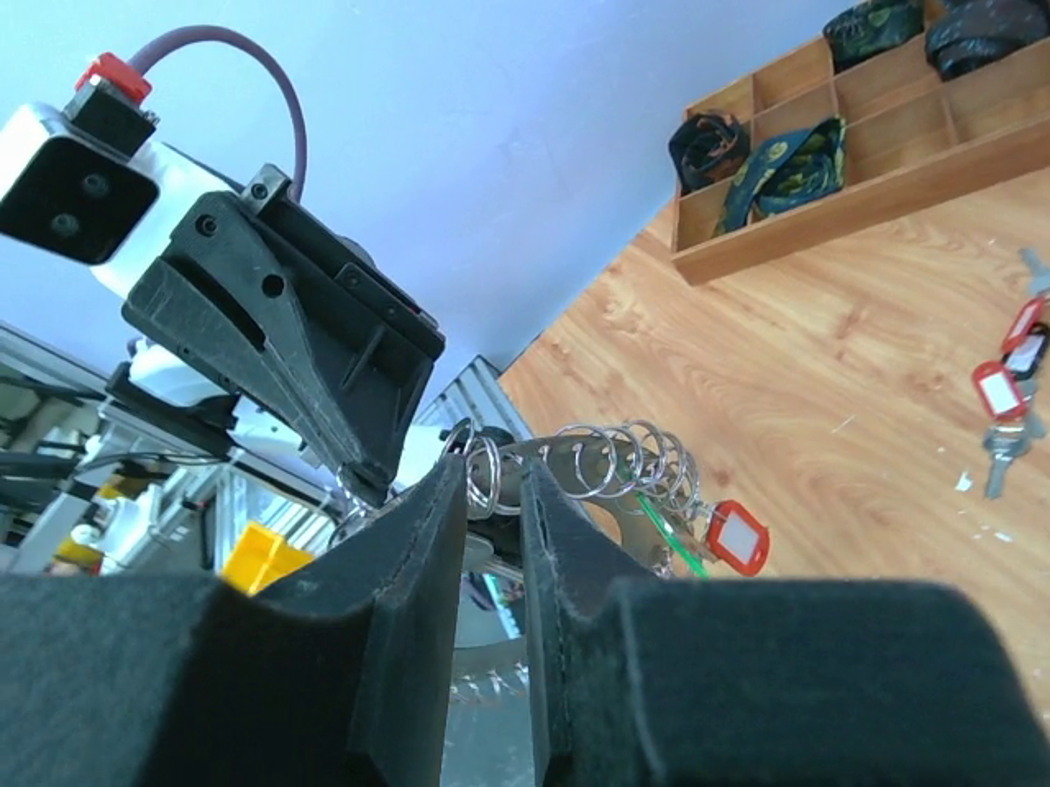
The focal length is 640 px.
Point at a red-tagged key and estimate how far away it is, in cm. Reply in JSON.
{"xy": [1004, 402], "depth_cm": 42.8}
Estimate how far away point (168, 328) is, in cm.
21.7
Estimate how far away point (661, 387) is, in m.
0.642
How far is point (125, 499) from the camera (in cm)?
130.7
